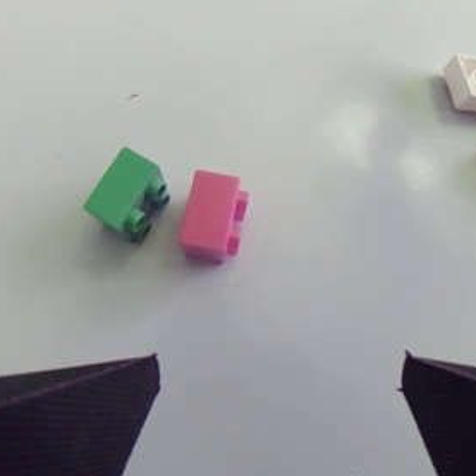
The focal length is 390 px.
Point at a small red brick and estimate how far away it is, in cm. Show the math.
Position in the image: (212, 215)
Endpoints: (184, 211), (239, 221)
Span in the image = sqrt((239 - 184)**2 + (221 - 211)**2) = 56 px
Real span ~ 2.2 cm
Depth = focal length * real span / span in the image = 390 * 2.2 / 56 = 15.3 cm
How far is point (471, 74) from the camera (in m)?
0.198
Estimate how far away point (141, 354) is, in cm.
16.9
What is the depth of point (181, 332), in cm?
17.3
